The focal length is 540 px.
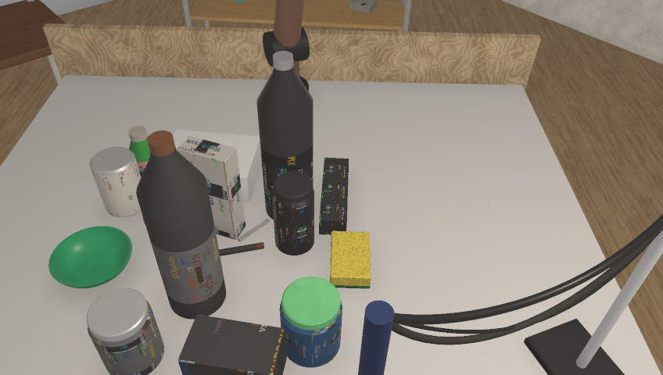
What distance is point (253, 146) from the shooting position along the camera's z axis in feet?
3.373

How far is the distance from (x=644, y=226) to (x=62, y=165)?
5.915 ft

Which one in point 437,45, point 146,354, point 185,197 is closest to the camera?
point 185,197

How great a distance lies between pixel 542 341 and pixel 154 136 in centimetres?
61.0

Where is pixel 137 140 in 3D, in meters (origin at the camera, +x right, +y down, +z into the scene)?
(-0.339, -0.083, 0.943)

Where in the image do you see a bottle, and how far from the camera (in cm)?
(284, 125), 82.0 cm

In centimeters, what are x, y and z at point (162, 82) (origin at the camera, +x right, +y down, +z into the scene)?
(-41.1, -25.5, 130.6)

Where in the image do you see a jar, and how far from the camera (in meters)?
[311, 321], 0.693 meters

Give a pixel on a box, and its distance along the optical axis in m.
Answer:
[219, 182], 0.851 m

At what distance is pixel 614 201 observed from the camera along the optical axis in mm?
1944

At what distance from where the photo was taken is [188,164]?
2.212 ft

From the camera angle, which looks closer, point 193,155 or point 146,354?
point 146,354

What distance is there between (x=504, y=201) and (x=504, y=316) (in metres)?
0.266

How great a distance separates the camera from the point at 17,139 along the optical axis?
213.2 cm

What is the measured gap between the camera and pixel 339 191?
97.8 centimetres

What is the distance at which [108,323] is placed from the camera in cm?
68.0

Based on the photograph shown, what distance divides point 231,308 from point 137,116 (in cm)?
57.7

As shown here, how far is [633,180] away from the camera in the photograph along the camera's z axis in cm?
203.2

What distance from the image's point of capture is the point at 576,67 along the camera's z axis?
8.701 ft

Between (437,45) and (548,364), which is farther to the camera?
(437,45)
